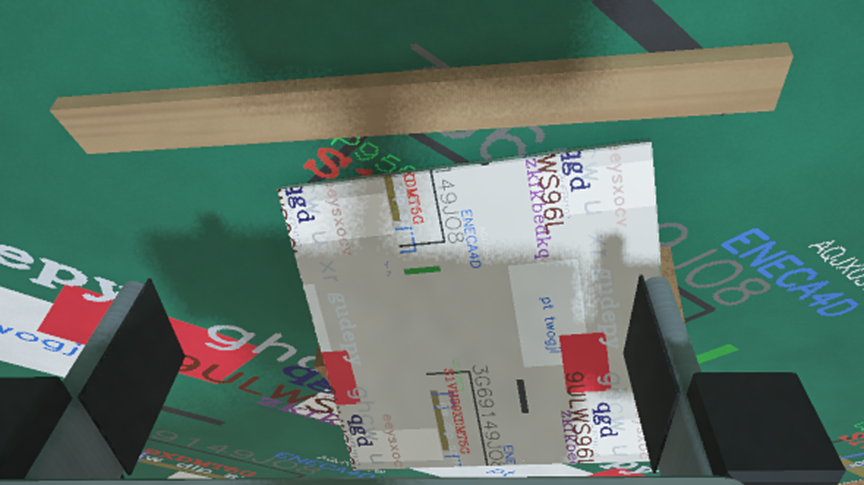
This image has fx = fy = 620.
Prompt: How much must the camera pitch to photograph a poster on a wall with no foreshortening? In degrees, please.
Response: 35

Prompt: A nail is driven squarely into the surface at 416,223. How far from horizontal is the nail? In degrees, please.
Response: 56

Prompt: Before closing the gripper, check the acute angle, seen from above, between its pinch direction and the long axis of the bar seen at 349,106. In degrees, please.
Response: 6

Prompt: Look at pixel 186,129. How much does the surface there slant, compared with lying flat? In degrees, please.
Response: 0

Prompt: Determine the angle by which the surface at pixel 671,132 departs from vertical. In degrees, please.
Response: 90

